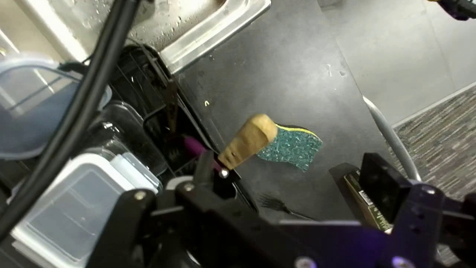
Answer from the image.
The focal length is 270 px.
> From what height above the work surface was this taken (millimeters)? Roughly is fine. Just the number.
474
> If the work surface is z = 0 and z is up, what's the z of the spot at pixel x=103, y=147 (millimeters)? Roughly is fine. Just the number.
154
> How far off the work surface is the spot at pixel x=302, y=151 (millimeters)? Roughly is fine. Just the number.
26
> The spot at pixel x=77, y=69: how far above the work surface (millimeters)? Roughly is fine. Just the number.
133
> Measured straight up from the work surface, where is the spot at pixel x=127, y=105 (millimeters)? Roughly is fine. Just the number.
43
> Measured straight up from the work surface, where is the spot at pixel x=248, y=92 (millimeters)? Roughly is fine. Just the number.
0
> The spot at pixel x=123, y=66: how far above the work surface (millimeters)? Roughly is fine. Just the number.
44
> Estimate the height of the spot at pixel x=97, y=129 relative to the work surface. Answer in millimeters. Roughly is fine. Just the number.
99
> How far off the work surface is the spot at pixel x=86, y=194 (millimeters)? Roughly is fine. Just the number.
165
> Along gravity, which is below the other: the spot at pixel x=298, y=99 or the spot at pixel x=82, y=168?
spot at pixel x=298, y=99
